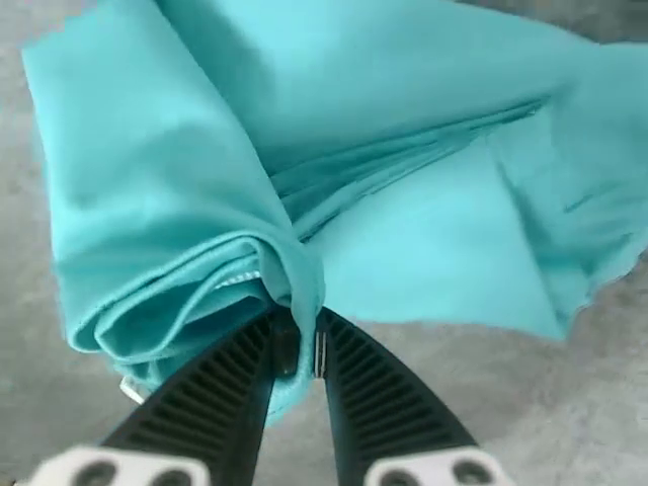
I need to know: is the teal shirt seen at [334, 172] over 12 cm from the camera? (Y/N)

Y.

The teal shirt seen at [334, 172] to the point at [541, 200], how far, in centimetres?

Around 7.6 cm.

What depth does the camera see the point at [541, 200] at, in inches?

Around 6.6 in.

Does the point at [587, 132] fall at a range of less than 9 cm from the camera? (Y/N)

N.

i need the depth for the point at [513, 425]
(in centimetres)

Close to 24.1 cm.

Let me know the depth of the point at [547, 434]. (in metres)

The point at [547, 434] sits about 0.244 m away.

